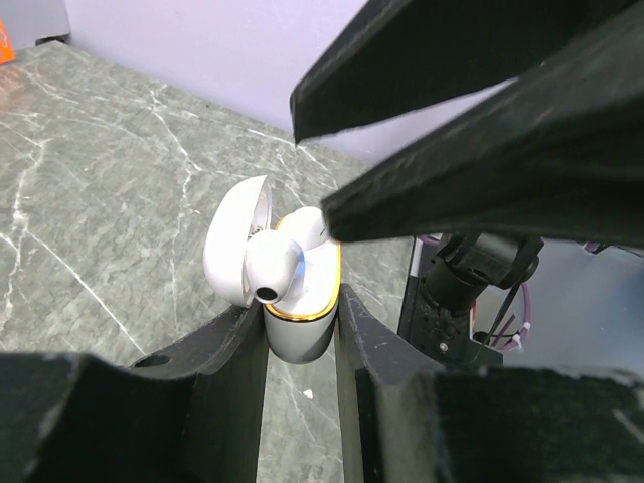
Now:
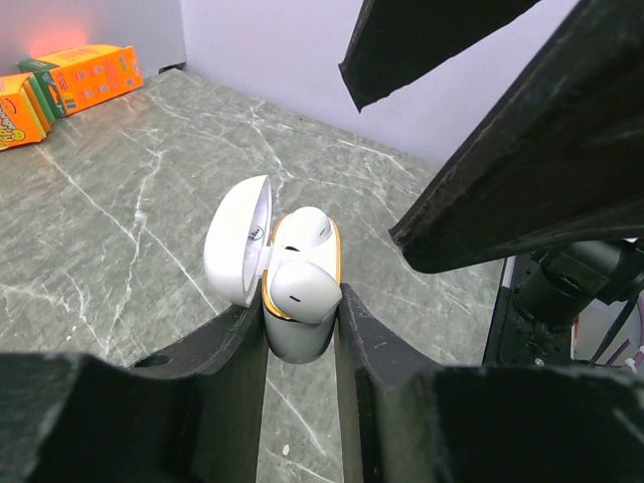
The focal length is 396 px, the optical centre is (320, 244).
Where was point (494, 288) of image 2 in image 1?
[403, 277]
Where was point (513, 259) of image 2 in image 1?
[420, 248]
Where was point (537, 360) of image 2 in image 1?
[442, 345]
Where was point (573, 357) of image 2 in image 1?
[471, 337]
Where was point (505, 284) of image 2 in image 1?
[413, 273]
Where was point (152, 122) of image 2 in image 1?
[30, 104]
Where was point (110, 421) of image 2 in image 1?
on the gripper
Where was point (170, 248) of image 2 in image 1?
[60, 253]
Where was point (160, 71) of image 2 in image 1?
[37, 43]
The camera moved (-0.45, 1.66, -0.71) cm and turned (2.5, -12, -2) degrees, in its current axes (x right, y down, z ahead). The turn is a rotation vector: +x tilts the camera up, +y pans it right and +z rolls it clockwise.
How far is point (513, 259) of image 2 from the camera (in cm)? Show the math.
In image 1: (420, 248)
Lens distortion: small
Without the rotation = (420, 248) rotated by (-2.5, 12, 2) degrees = (514, 272)
Shift in y = 272 − 259 = 13 px
Pixels from centre = 272 − 244 = 28 px
Depth = (focal length × move down − pixels from centre × move ahead) ÷ shift = (396 × 1.66 − 28 × (-0.71)) ÷ 13 = (657.36 − (-19.88)) ÷ 13 = 677.24 ÷ 13 = 52.1 cm
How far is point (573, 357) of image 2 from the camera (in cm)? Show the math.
In image 1: (471, 337)
Lens distortion: small
Without the rotation = (471, 337) rotated by (-2.5, 12, 2) degrees = (574, 375)
Shift in y = 375 − 357 = 18 px
Pixels from centre = 375 − 244 = 131 px
Depth = (focal length × move down − pixels from centre × move ahead) ÷ shift = (396 × 1.66 − 131 × (-0.71)) ÷ 18 = (657.36 − (-93.01)) ÷ 18 = 750.37 ÷ 18 = 41.7 cm
